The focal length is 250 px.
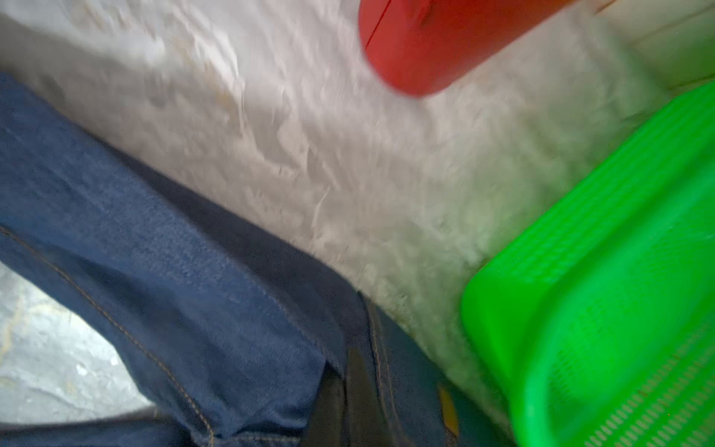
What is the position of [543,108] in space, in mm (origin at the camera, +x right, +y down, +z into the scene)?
(165, -86, 205)

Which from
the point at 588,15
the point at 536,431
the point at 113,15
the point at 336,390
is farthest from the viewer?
the point at 588,15

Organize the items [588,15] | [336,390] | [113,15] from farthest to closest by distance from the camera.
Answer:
1. [588,15]
2. [113,15]
3. [336,390]

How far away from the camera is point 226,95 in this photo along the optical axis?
160 mm

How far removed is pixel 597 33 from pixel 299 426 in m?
0.368

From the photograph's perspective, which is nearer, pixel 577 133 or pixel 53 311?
pixel 53 311

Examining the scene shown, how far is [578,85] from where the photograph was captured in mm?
209

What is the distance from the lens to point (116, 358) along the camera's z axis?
0.164 m

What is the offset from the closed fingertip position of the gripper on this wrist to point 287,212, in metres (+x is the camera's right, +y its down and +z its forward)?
(-0.039, -0.056, 0.079)

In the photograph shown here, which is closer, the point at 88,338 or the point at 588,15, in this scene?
the point at 88,338

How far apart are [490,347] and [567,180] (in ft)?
0.509

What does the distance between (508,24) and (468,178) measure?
101 millimetres

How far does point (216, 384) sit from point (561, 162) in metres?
0.310

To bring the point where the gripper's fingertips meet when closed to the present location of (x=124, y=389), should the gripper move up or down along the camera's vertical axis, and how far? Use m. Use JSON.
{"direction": "down", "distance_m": 0.055}

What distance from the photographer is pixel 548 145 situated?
209 millimetres

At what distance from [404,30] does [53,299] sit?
25.6cm

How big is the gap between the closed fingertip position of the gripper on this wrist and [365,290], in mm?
97

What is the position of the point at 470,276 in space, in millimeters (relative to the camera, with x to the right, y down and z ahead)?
(106, 43, 208)

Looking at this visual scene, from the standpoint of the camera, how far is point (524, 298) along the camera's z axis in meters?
0.155

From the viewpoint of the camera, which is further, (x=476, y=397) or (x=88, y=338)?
(x=476, y=397)

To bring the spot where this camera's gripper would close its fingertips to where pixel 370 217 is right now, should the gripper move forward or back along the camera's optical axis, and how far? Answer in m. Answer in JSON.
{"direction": "forward", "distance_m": 0.091}

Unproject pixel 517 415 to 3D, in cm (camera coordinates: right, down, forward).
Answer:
(8.9, 9.2, 12.6)

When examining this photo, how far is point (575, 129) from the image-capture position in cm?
21.3

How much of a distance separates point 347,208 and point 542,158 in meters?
0.171

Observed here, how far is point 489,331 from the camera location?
169 mm

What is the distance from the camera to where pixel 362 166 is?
181 millimetres

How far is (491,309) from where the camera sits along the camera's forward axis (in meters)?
0.171
